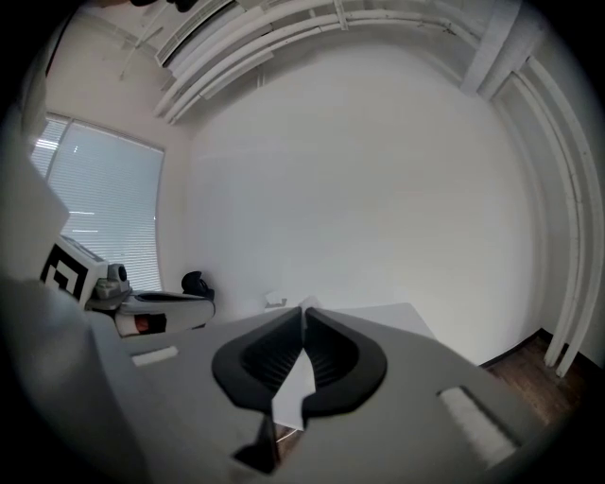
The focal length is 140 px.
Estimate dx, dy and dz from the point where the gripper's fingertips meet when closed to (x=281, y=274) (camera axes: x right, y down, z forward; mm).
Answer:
(-138, 154, 706)

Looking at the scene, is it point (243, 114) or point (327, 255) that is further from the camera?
point (243, 114)

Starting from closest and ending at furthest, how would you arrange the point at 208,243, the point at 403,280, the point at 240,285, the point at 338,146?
the point at 403,280
the point at 338,146
the point at 240,285
the point at 208,243

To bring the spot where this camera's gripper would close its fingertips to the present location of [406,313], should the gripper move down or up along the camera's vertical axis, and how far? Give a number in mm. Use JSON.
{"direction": "down", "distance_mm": 273}

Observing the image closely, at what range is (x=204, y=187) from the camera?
41.88 inches

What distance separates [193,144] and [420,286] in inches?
92.72

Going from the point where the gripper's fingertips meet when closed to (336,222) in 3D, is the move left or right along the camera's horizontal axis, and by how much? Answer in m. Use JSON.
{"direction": "right", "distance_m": 0.158}

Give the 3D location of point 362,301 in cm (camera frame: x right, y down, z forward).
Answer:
(28.6, 31.5, 66.4)

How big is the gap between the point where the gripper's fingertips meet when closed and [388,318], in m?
0.617

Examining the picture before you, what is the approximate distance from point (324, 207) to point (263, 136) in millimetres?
697

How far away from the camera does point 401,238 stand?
0.604m

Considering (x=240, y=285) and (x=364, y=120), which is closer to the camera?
(x=364, y=120)

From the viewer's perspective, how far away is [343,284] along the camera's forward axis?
27.43 inches

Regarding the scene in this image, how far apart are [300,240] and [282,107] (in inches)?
38.35

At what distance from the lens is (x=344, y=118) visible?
673mm

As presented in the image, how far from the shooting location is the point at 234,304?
3.095 ft

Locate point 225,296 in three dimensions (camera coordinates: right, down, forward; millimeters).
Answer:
(-624, 444, 977)

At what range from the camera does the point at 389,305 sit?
0.610 metres

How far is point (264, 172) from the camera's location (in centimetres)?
84.8

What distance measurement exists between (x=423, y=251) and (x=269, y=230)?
32.48 inches

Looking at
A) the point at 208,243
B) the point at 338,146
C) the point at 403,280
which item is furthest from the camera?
the point at 208,243

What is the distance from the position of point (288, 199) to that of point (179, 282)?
125.1 cm

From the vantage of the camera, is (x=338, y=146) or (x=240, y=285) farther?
(x=240, y=285)

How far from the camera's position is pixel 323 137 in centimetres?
71.7

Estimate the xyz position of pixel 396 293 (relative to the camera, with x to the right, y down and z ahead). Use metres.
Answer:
(0.445, 0.268, 0.609)

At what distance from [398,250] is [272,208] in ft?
2.344

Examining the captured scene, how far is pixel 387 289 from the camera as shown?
2.051 ft
